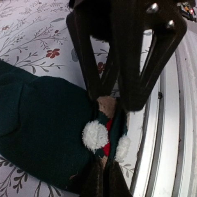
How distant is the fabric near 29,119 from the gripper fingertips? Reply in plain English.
About 0.072m from the fabric near 29,119.
